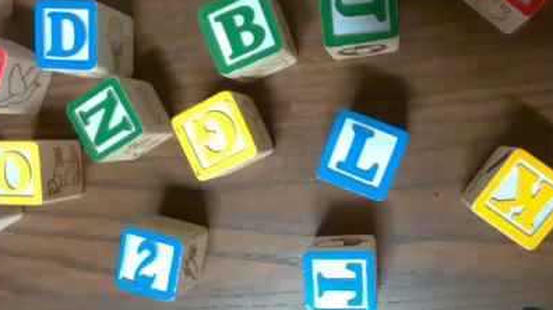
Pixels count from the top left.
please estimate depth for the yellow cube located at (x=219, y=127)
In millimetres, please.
About 192 millimetres.
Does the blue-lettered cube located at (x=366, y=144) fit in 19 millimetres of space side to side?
No.
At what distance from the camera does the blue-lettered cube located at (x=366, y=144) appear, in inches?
About 7.2 inches.
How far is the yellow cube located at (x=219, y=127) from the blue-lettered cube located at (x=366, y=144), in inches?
About 2.4 inches.
